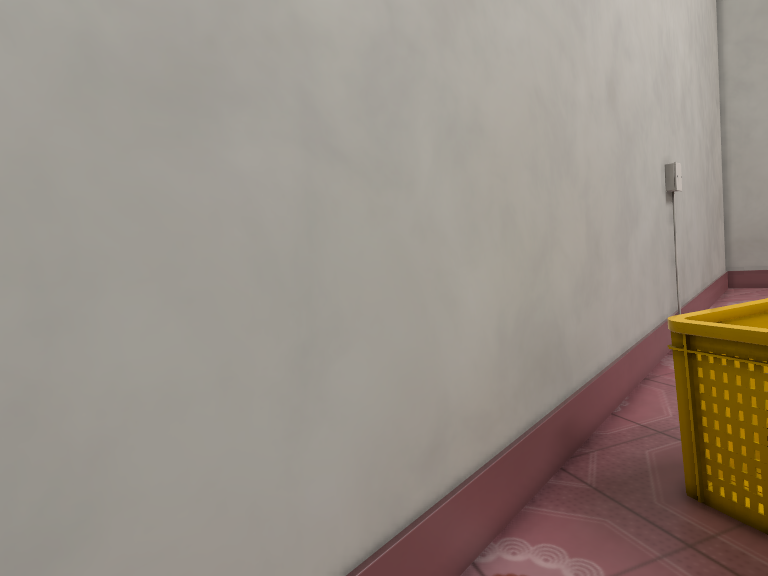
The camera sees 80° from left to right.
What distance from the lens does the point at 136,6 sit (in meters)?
0.297

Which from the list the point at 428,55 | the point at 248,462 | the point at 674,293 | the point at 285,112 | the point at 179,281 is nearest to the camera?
the point at 179,281

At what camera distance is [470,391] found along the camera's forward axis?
58.8cm

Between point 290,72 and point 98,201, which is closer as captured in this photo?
point 98,201

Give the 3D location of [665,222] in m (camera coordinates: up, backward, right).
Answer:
(0.209, -1.463, 0.898)

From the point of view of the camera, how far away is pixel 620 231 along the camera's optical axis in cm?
109.3

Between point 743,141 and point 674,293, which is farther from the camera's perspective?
point 743,141

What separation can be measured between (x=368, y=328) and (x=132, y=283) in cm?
21.9

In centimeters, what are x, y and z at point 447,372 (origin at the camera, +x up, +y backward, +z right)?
(-10.1, -55.0, 7.6)

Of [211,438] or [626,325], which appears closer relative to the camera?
[211,438]

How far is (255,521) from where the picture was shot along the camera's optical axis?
0.355 meters

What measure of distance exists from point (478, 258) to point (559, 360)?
1.038ft

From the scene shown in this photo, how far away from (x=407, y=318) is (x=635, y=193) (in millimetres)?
986

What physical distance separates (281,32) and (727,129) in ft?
9.872

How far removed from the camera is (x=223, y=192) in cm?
34.0

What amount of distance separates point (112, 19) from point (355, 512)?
0.432 m

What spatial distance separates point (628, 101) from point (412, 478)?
3.674 feet

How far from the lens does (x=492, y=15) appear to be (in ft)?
2.121

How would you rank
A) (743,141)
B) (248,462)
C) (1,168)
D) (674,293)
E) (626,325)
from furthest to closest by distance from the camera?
(743,141) > (674,293) > (626,325) > (248,462) > (1,168)

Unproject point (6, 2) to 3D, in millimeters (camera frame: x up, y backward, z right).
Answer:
(154, -248, -204)

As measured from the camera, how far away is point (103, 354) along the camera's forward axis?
279mm

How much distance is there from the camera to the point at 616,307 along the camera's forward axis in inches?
41.69

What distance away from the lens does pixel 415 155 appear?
0.511 metres
